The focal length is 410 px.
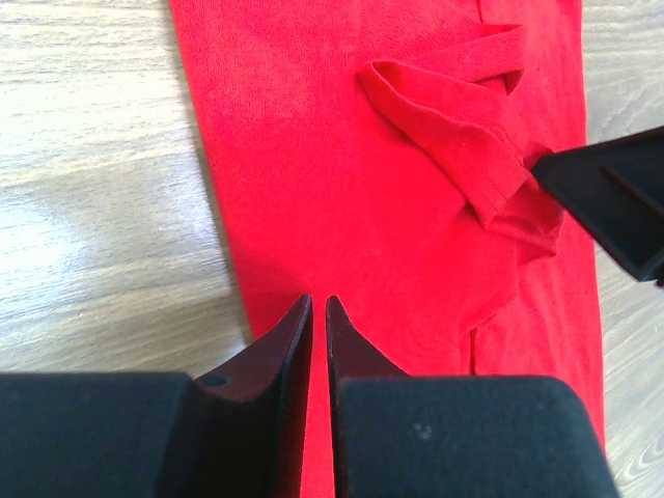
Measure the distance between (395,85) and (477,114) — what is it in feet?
0.143

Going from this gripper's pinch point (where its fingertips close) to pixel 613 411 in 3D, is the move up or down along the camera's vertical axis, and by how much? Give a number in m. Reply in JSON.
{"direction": "down", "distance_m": 0.105}

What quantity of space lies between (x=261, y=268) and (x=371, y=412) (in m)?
0.139

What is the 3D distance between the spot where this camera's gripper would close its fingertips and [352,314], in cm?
4.1

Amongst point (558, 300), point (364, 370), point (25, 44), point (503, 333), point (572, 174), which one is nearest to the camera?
point (364, 370)

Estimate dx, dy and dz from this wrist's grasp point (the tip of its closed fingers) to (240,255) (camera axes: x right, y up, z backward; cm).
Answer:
(-3.2, 1.8, -1.4)

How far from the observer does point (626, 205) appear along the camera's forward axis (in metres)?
0.170

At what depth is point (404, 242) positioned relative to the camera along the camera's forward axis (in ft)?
0.651

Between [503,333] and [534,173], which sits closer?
[534,173]

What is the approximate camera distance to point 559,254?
0.857 ft

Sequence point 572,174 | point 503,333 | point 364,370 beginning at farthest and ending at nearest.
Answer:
point 503,333
point 572,174
point 364,370

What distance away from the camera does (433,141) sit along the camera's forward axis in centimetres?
19.3

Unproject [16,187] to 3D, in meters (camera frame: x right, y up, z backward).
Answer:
(-0.104, 0.022, -0.132)

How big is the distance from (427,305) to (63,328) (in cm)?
15.6

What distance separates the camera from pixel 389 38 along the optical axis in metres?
0.187

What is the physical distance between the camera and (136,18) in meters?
0.144

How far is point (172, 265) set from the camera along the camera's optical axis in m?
0.156

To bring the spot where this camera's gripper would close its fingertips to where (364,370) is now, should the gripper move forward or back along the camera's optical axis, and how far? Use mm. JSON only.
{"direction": "back", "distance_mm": 68}

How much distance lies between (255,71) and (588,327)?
0.268 m

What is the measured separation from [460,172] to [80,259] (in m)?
0.168

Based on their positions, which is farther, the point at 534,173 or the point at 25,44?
the point at 534,173

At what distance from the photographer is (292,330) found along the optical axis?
0.353 ft

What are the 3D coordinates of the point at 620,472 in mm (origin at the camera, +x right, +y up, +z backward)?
(232, -177, -326)

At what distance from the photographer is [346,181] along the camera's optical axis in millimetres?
181

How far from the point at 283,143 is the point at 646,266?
15.1cm

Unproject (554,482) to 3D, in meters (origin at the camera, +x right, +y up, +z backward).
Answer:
(0.016, -0.016, -0.029)
